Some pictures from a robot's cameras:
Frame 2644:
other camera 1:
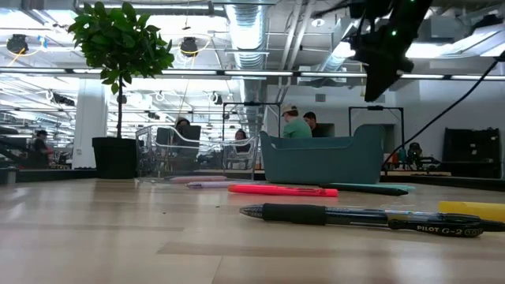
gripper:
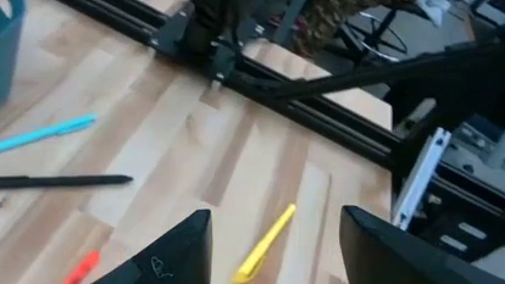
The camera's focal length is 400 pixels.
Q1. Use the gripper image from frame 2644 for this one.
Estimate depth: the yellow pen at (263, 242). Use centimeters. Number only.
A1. 44

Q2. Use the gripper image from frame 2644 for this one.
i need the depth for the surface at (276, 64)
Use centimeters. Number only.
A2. 71

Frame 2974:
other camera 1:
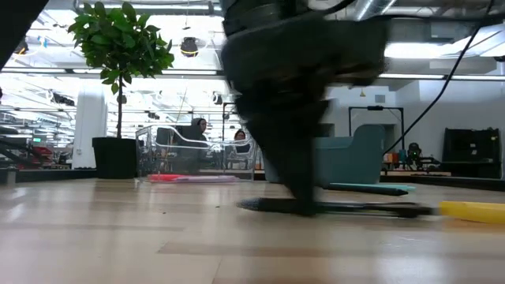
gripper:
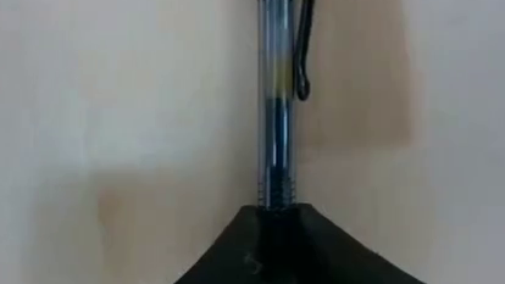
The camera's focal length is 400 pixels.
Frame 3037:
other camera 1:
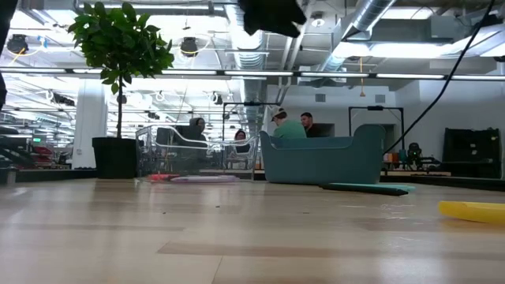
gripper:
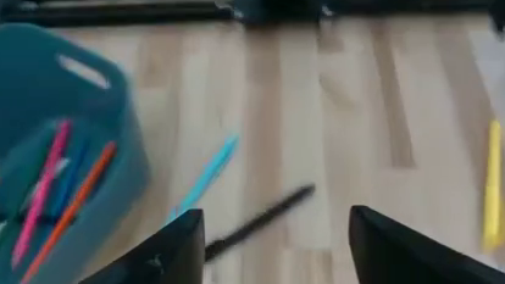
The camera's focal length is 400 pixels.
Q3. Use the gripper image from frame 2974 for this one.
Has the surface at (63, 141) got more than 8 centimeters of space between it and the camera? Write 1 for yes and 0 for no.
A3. 1

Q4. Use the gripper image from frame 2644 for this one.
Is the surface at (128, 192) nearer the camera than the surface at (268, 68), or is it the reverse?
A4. surface at (128, 192)

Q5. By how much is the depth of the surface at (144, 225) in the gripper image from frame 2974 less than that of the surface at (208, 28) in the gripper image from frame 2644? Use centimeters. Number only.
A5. 46

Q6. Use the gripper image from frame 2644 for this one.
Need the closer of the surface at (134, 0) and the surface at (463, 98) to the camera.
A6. surface at (463, 98)

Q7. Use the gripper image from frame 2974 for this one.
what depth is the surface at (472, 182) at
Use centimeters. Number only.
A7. 10

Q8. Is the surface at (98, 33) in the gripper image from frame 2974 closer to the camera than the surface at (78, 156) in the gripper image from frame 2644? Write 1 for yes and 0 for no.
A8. 1

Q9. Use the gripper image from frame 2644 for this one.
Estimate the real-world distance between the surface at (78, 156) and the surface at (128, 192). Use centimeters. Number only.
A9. 7

